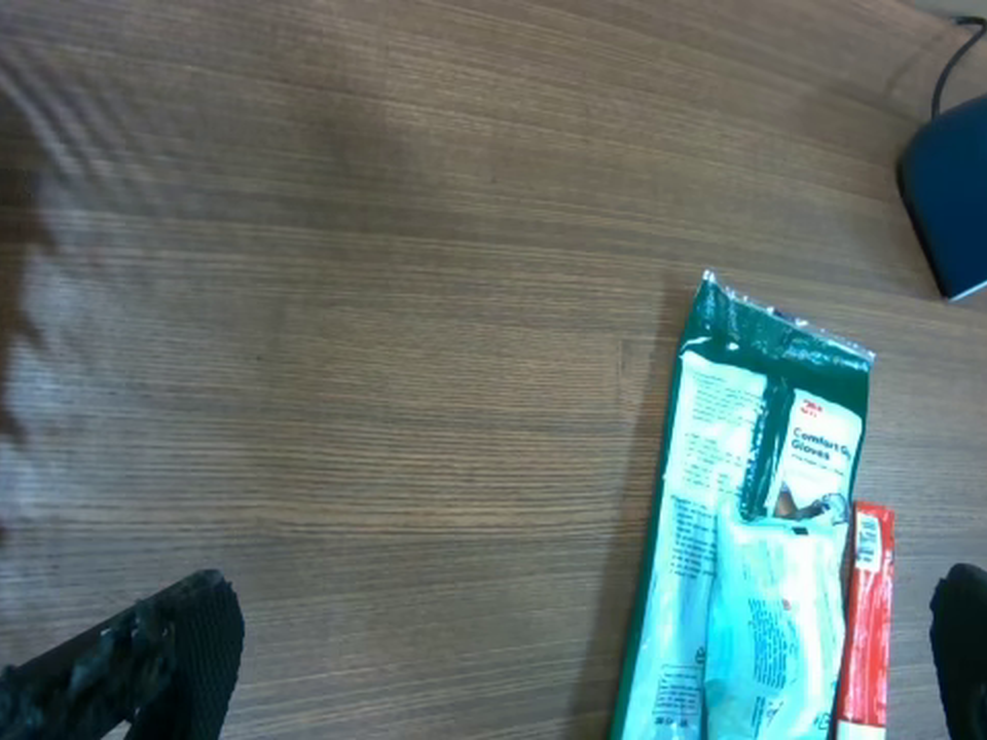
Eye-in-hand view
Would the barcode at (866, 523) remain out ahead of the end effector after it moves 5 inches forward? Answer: Yes
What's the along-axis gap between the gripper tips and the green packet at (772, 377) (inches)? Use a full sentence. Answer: The approach depth from the fingertips to the green packet is about 10 inches.
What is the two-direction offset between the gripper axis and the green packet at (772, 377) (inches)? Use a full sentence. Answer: To center the green packet at (772, 377) on the tool axis, the gripper moves 4 inches to the right and 4 inches down.
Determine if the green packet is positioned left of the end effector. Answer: No
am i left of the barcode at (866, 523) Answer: Yes
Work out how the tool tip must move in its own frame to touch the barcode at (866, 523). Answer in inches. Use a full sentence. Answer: Measured from the fingertips in the gripper frame, the barcode at (866, 523) lies 6 inches to the right, 7 inches down and 10 inches forward.
